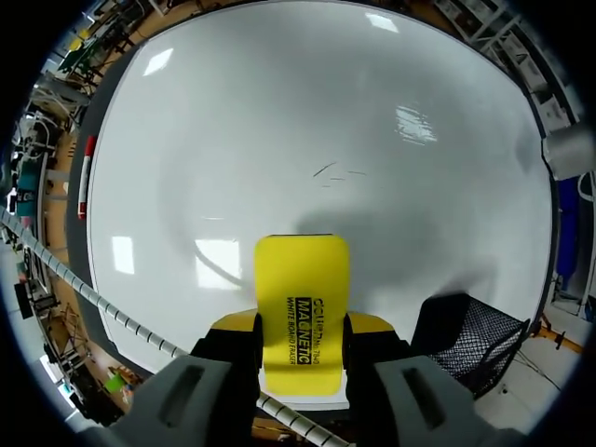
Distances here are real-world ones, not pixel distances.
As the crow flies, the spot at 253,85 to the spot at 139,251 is 21.4 cm.
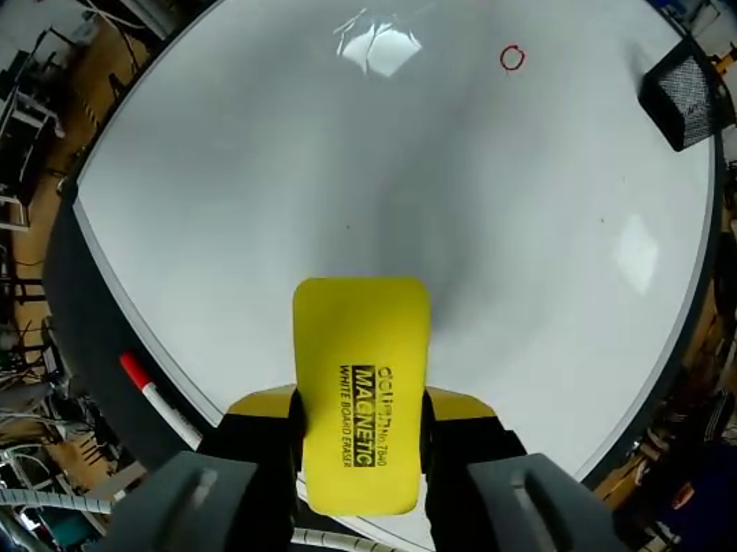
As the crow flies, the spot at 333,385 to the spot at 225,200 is 14.4 cm.
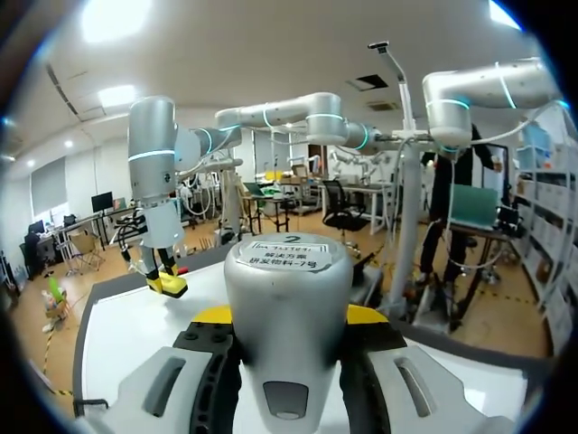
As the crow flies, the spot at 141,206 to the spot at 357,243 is 261.1 cm.
